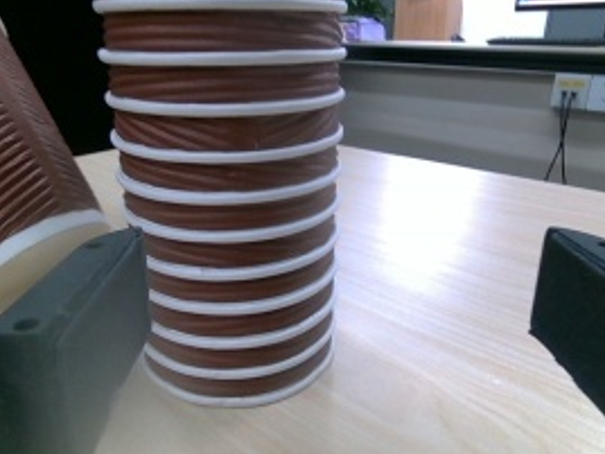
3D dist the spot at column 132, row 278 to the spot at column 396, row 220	307 mm
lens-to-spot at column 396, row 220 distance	378 mm
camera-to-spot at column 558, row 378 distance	206 mm
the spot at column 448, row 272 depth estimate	298 mm
